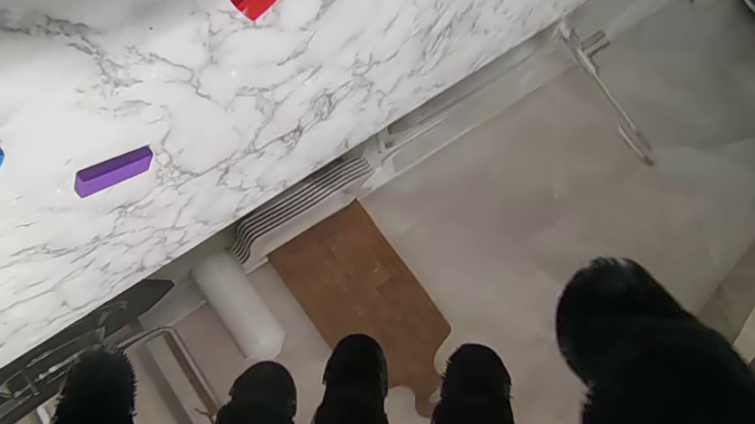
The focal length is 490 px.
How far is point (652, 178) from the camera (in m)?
0.878
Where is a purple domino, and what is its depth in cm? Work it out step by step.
Location: (112, 169)
Edge pixels: (74, 187), (152, 154)
Span in pixels = sqrt((152 - 74)^2 + (187 - 154)^2) = 85 px
Physical span ≈ 4.5 cm
Distance = focal length * physical span / span in pixels = 490 * 4.5 / 85 = 25.9 cm
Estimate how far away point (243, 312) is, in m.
0.663
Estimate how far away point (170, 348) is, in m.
0.644
